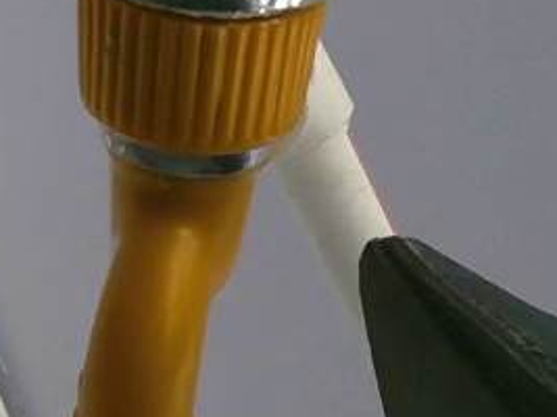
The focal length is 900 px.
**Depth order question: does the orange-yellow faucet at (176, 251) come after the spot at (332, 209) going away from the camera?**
no

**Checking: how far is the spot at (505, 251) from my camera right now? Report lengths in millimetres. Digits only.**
632

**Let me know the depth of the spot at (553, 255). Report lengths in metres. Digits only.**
0.627

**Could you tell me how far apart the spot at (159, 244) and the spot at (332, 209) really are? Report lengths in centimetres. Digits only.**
13.4

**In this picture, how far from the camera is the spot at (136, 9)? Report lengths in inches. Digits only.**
4.6

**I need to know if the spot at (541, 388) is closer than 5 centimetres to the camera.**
no

